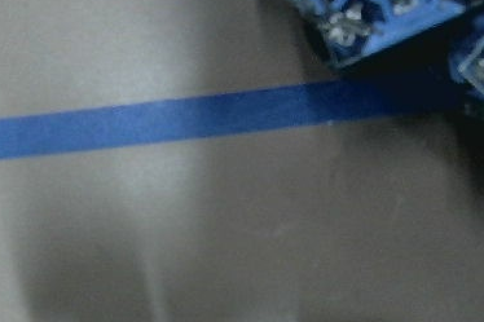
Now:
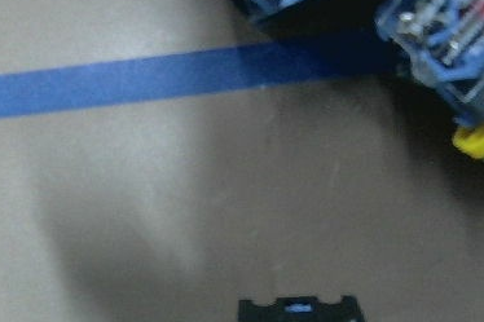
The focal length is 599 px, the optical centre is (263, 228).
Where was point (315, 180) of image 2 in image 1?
[377, 214]
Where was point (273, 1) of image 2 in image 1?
[355, 48]
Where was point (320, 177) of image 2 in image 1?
[382, 211]
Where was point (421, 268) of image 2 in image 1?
[479, 301]
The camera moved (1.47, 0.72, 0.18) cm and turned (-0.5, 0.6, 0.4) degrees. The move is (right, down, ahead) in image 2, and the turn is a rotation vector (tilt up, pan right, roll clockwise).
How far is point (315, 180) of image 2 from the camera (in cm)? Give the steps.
In image 1: (377, 214)
Lens distortion: small
With the camera's turn undone = (377, 214) rotated by (0.5, -0.6, -0.4) degrees = (370, 208)
Disparity in x = 370 - 315 = 55 px
Pixels from centre = 370 - 263 = 107 px
Depth = (focal length * move right - pixels from centre * move ahead) / disparity = (599 * 1.47 - 107 * 0.18) / 55 = (880.53 - 19.26) / 55 = 861.27 / 55 = 15.7 cm
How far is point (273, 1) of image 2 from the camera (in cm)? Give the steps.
In image 1: (355, 48)
Lens distortion: small
With the camera's turn undone = (355, 48) rotated by (0.5, -0.6, -0.4) degrees = (348, 42)
Disparity in x = 348 - 273 = 75 px
Pixels from centre = 348 - 263 = 85 px
Depth = (focal length * move right - pixels from centre * move ahead) / disparity = (599 * 1.47 - 85 * 0.18) / 75 = (880.53 - 15.3) / 75 = 865.23 / 75 = 11.5 cm
